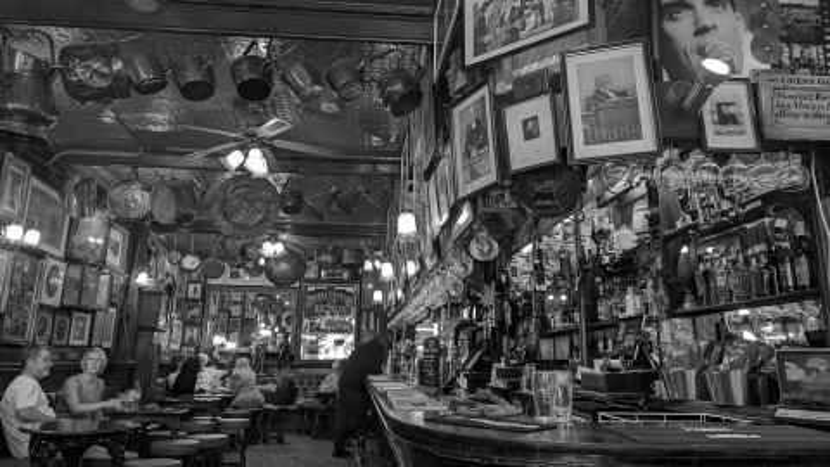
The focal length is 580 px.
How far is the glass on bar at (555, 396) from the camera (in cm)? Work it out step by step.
Endpoints: (559, 370), (560, 423)
Actual size: about 16.3 cm
Size in pixels = sqrt((560 - 559)^2 + (423 - 370)^2) = 53 px
Distance = focal length * actual size / size in pixels = 580 * 16.3 / 53 = 178.4 cm
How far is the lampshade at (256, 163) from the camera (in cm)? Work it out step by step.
Endpoints: (256, 147), (256, 176)
Actual size: about 30.2 cm
Size in pixels = 176 - 147 = 29 px
Distance = focal length * actual size / size in pixels = 580 * 30.2 / 29 = 604.0 cm
